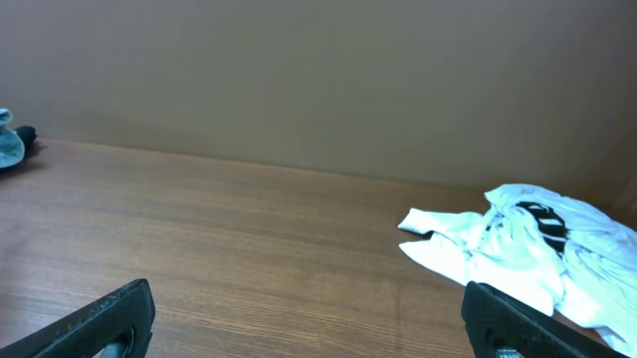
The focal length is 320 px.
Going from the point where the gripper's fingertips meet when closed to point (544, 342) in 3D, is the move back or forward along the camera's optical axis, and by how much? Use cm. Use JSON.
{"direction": "back", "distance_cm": 3.1}

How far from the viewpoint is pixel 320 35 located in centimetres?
52.2

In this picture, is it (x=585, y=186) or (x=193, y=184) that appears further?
(x=585, y=186)

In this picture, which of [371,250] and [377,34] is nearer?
[371,250]

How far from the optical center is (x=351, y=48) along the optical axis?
1.727ft

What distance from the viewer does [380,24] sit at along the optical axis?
50.4 centimetres

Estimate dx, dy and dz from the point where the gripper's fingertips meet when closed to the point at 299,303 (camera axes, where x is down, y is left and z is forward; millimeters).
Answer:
(94, 16, 237)

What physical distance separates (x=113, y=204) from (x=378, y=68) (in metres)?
0.46

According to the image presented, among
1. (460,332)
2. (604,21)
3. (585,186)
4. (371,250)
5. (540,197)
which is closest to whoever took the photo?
(460,332)

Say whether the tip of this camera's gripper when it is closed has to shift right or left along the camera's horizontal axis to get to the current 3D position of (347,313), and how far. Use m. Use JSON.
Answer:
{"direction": "right", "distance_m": 0.033}

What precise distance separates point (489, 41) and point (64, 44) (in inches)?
28.74

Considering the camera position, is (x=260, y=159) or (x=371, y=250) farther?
(x=260, y=159)

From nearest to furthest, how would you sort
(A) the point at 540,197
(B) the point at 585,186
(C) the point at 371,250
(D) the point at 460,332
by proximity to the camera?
(D) the point at 460,332 → (C) the point at 371,250 → (A) the point at 540,197 → (B) the point at 585,186

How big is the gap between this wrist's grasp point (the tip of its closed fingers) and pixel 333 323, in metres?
0.24

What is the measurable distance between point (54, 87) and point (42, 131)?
0.377ft

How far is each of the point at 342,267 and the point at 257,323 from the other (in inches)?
4.95

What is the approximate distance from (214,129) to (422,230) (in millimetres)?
420

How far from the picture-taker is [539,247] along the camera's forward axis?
0.42 m

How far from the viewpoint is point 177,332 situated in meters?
0.29

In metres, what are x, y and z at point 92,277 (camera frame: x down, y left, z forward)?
(0.106, 0.237, 0.339)

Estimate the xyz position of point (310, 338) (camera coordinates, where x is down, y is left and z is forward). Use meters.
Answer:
(0.148, 0.005, 0.296)

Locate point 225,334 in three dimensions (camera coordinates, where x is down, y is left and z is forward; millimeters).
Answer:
(142, 82, 292)

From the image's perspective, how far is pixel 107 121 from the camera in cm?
64.2

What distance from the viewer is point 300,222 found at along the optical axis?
0.47 metres

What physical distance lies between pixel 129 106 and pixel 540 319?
0.71 m

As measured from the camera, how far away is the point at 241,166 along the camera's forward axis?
62.7 cm

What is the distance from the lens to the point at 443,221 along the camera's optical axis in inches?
18.18
